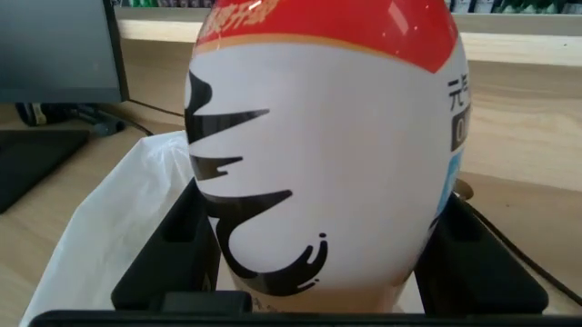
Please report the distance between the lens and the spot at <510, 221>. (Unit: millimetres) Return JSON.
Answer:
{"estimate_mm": 258}
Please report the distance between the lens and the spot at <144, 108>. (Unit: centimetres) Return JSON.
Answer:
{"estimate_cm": 43}
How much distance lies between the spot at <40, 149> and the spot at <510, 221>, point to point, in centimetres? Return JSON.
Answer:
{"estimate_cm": 52}
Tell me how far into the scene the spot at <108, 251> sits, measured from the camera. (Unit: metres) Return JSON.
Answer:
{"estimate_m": 0.14}
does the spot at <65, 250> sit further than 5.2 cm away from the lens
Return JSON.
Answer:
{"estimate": true}
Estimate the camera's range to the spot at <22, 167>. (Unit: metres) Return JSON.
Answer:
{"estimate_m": 0.34}
